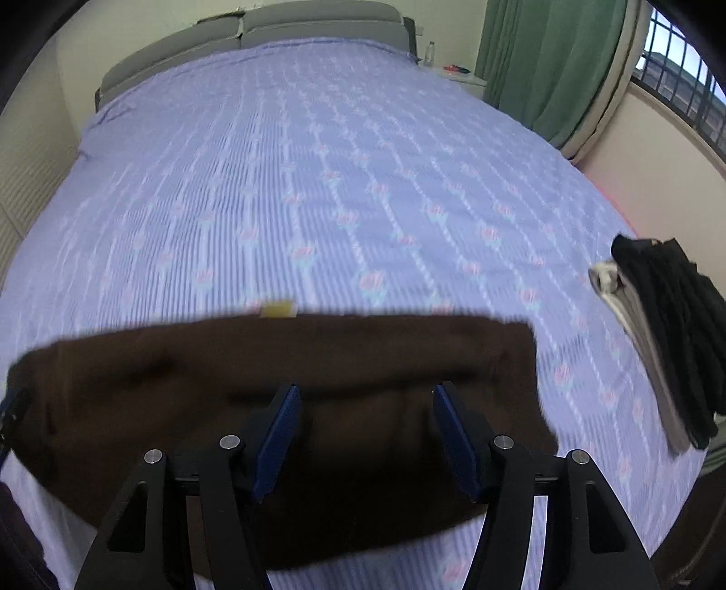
estimated depth of the spot at (168, 195) (meters): 0.308
the spot at (488, 365) depth estimate (meters): 0.156
depth reading for the spot at (564, 207) (meters): 0.352
